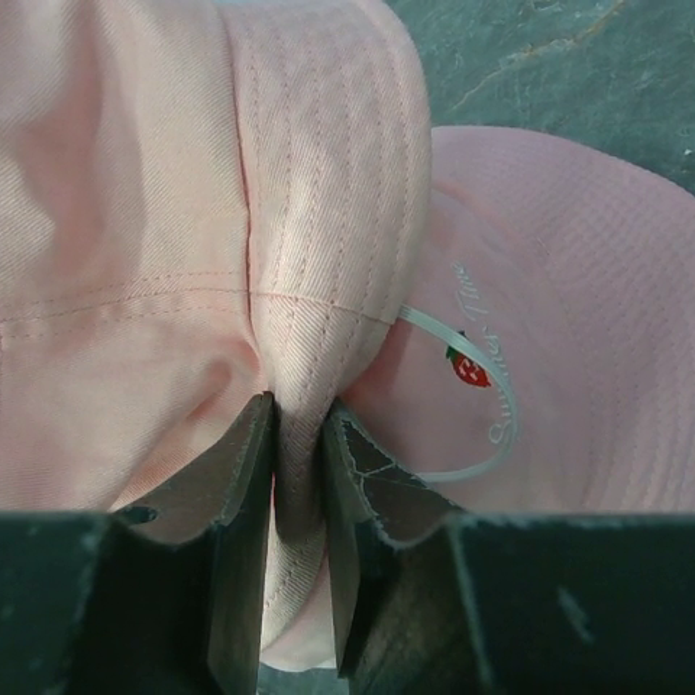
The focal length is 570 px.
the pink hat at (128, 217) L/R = left
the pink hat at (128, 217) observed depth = 14.9cm
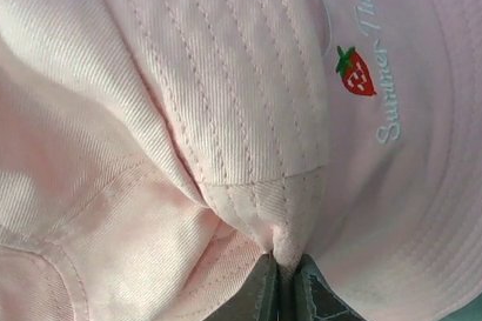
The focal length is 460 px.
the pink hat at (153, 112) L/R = left
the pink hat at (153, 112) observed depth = 11.7cm
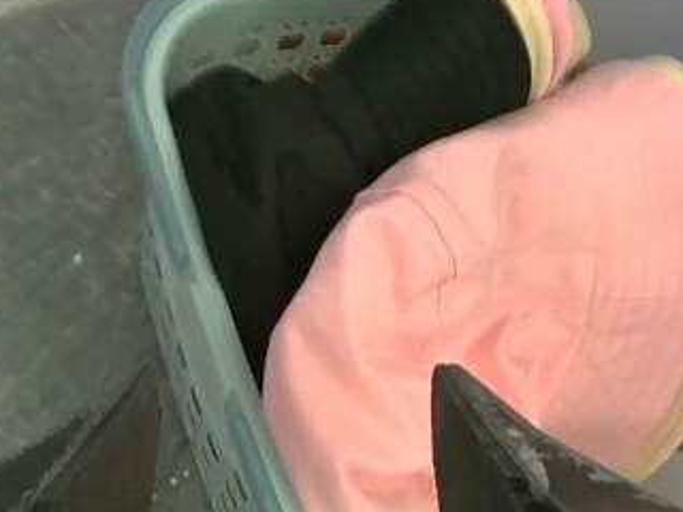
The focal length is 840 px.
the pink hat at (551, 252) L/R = right
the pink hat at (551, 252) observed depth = 31.1cm
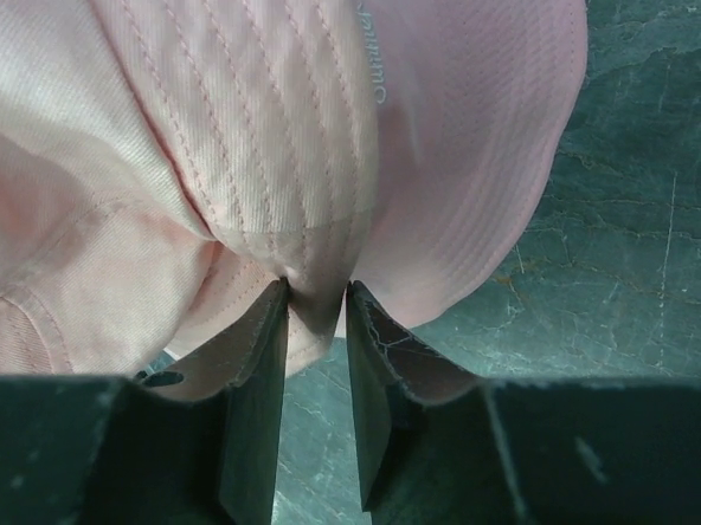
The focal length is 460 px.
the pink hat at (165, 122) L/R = left
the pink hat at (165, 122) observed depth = 11.4cm
